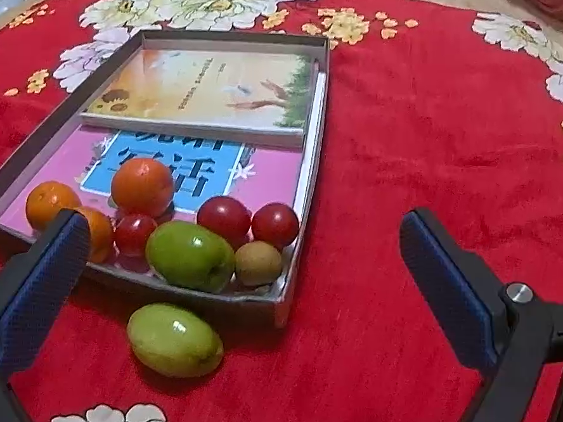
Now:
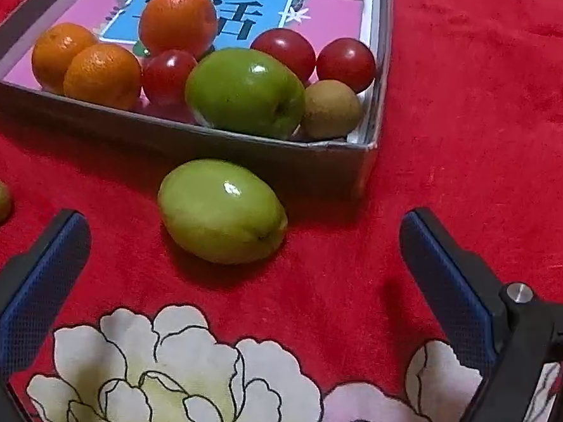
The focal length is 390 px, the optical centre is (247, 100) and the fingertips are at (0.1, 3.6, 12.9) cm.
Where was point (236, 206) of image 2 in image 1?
[181, 340]
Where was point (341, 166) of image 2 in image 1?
[261, 311]
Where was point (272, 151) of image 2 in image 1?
[207, 302]
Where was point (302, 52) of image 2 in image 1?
[238, 218]
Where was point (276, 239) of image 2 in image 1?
[215, 360]
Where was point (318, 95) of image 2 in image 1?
[246, 257]
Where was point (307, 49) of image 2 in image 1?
[242, 214]
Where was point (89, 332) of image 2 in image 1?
[78, 420]
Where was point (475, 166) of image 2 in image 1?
[381, 302]
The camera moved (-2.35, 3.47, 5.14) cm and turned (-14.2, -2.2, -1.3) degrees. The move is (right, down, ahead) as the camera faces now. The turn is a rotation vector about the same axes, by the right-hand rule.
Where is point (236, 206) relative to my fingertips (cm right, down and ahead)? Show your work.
Match in image 1: (181, 340)
Lens distortion: too large to triangulate
Estimated depth ~ 13.2 cm
Right of the camera = (x - centre x) * depth / focal length = (236 - 247) * 13.2 / 390 = -0.4 cm
Down from the camera = (y - centre y) * depth / focal length = (206 - 100) * 13.2 / 390 = 3.6 cm
From the fingertips = (right, down, depth) - fingertips = (-0.4, 3.6, 13.2) - (0.1, 3.6, 12.9) = (-0.5, 0.0, 0.3) cm
Between the fingers? yes
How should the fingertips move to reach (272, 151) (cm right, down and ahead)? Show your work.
Match in image 1: (207, 302)
Lens distortion: too large to triangulate
Estimated depth ~ 14.0 cm
Right of the camera = (x - centre x) * depth / focal length = (272 - 247) * 14.0 / 390 = 0.9 cm
Down from the camera = (y - centre y) * depth / focal length = (151 - 100) * 14.0 / 390 = 1.8 cm
From the fingertips = (right, down, depth) - fingertips = (0.9, 1.8, 14.0) - (0.1, 3.6, 12.9) = (0.8, -1.8, 1.1) cm
Between the fingers? no
